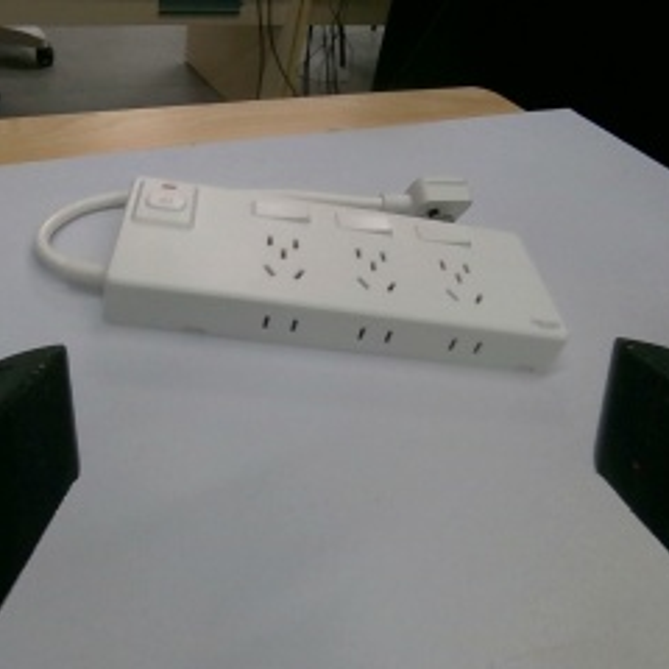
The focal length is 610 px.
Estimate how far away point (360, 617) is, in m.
0.196
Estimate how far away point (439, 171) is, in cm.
43.1
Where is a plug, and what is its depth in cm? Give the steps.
Location: (439, 193)
Edges: (411, 199), (469, 199)
Size in the image = 469 - 411 = 58 px
Real size ~ 3.5 cm
Depth = focal length * real size / size in the image = 610 * 3.5 / 58 = 36.8 cm
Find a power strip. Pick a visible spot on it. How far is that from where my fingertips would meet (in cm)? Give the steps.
Where the fingertips would meet: at (325, 374), depth ~ 11.4 cm
Power strip: at (263, 266), depth ~ 27.7 cm
Ahead = object depth - fingertip depth = 27.7 - 11.4 = 16.3 cm
Right of the fingertips ~ -1.4 cm
Down from the fingertips ~ -3.9 cm
Straight-line distance = sqrt(ahead**2 + right**2 + down**2) = sqrt(16.3**2 + (-1.4)**2 + (-3.9)**2) = 16.8 cm
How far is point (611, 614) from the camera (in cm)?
21.1
